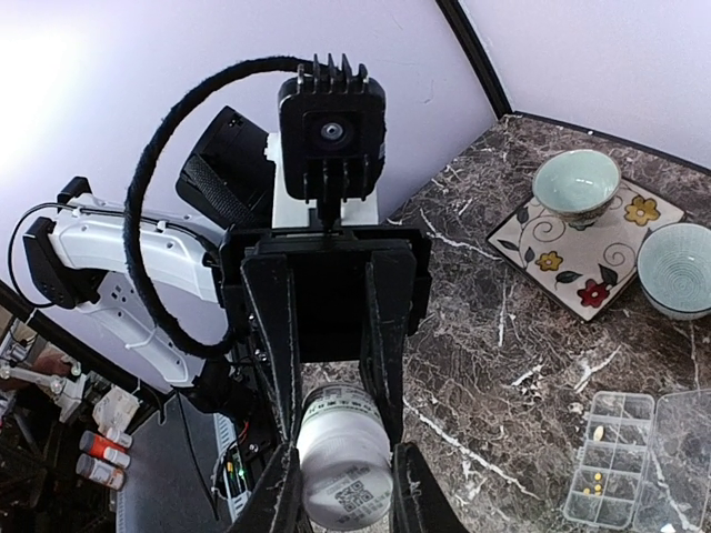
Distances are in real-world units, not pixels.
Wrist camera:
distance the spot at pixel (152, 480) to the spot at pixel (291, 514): 77.0cm
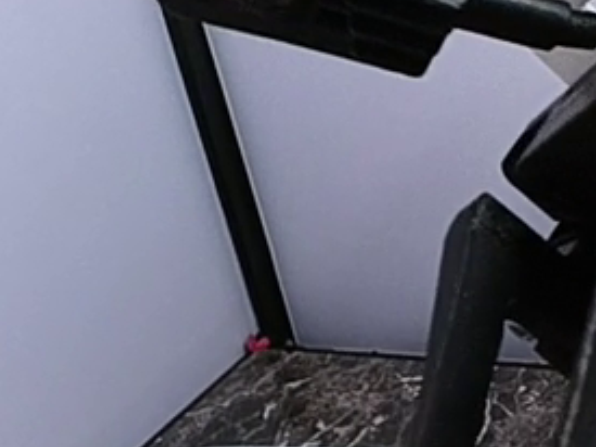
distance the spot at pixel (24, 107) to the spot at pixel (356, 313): 44.3cm
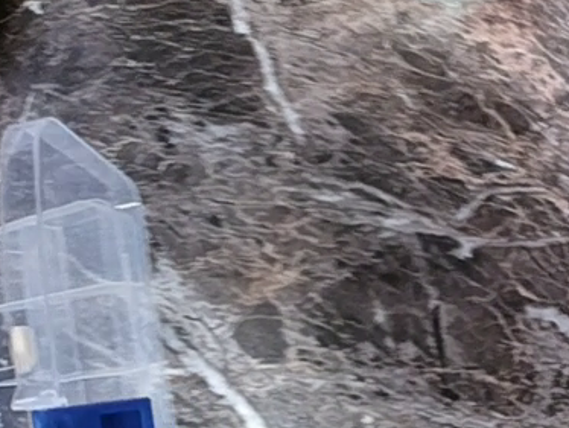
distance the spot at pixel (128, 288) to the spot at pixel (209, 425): 4.8cm
